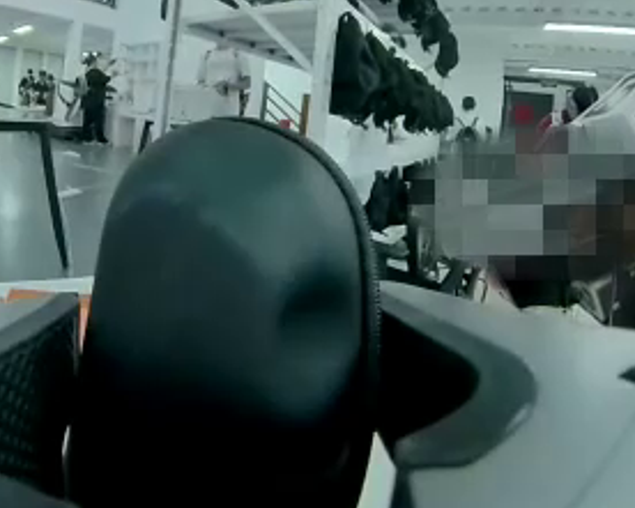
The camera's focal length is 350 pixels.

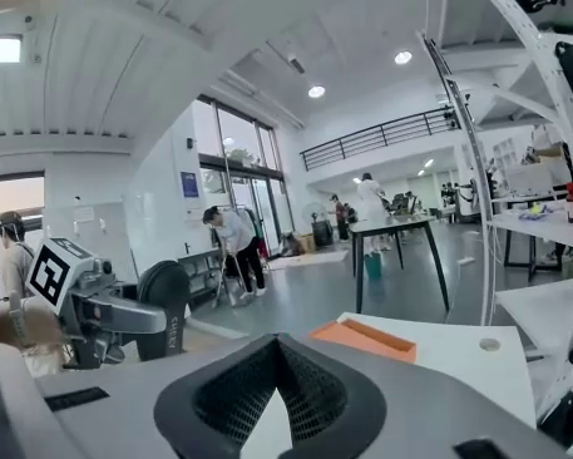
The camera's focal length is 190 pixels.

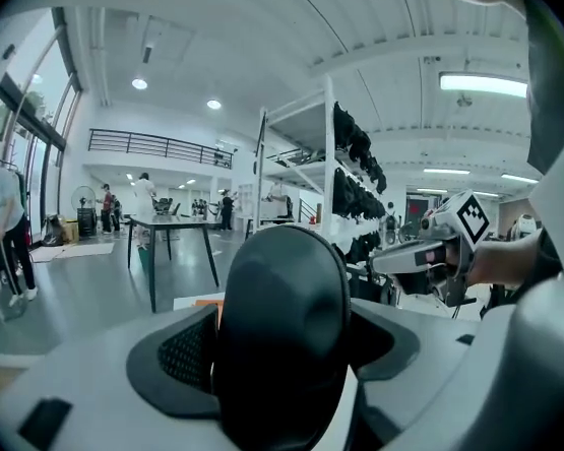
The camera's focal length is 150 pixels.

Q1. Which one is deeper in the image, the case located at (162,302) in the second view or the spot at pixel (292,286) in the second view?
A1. The spot at pixel (292,286) in the second view.

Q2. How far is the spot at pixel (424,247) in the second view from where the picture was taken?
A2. ~2.963 m.

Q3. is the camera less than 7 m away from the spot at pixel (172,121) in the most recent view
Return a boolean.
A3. True

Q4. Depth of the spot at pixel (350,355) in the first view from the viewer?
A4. ~0.108 m.

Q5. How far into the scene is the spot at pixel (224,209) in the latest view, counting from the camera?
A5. ~4.979 m.

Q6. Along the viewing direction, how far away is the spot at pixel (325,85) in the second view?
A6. ~4.770 m.

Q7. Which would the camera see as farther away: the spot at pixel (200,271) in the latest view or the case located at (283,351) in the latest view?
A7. The spot at pixel (200,271) in the latest view.

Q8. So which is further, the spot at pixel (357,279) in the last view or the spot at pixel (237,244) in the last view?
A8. The spot at pixel (237,244) in the last view.

